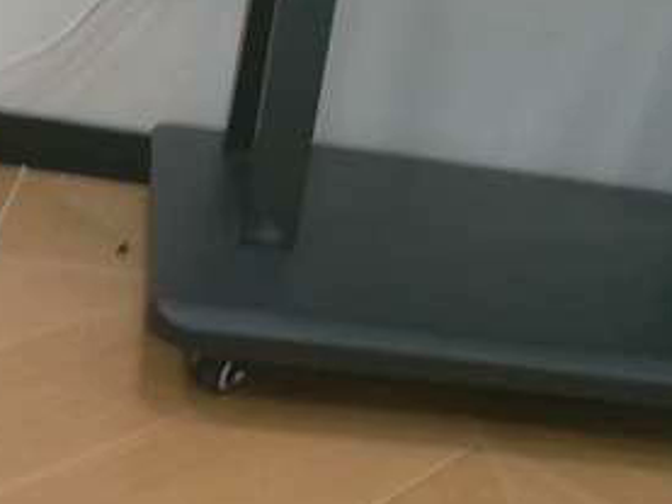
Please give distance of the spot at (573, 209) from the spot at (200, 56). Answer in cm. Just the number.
40.0
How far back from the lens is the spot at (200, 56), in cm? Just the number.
99.0
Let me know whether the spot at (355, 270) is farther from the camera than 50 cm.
Yes.
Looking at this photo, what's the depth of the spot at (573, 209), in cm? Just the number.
95.6
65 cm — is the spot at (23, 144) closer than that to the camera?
No.
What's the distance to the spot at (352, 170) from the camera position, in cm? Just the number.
93.6
